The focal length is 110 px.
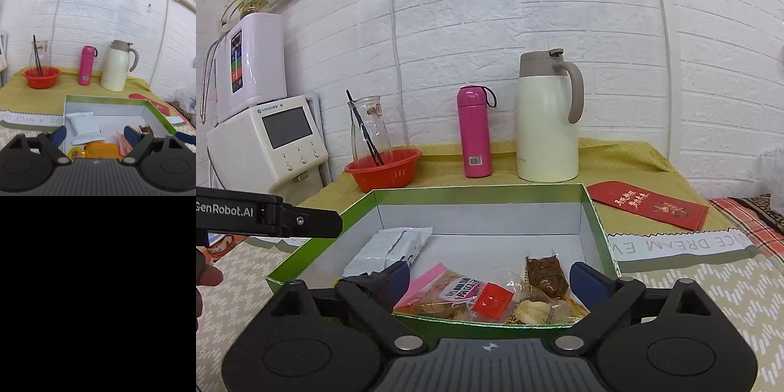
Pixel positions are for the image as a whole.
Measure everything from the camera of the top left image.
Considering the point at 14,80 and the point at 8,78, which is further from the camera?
the point at 8,78

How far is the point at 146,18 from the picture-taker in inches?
20.23

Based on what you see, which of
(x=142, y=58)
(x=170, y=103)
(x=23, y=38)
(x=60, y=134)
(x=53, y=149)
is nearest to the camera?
(x=53, y=149)

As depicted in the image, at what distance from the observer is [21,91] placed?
1.287 feet

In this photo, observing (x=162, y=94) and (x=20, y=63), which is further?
(x=162, y=94)

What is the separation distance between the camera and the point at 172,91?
829 millimetres

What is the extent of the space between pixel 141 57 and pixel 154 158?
0.69m

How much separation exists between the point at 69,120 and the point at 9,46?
0.58 m

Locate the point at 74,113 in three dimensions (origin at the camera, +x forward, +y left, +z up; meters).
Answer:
(0.313, 0.067, -0.043)

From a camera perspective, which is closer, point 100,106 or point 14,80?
point 100,106

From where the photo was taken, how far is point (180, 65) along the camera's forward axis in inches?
28.29

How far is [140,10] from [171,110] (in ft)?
1.97

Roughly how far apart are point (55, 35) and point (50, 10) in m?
0.15

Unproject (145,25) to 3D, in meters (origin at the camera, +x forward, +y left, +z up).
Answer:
(0.537, -0.288, 0.446)

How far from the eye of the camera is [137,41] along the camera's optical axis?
0.58m

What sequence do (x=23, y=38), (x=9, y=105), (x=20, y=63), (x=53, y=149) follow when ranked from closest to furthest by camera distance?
(x=53, y=149) → (x=9, y=105) → (x=23, y=38) → (x=20, y=63)

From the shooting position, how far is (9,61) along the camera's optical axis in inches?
18.88

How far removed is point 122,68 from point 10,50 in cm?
63.3

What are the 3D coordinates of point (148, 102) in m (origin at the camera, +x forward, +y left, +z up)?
(0.367, -0.176, -0.017)

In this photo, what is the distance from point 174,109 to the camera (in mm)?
694

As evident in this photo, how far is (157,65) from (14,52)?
90.3 cm

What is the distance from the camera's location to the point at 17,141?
0.242 feet

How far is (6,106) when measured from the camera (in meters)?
0.29
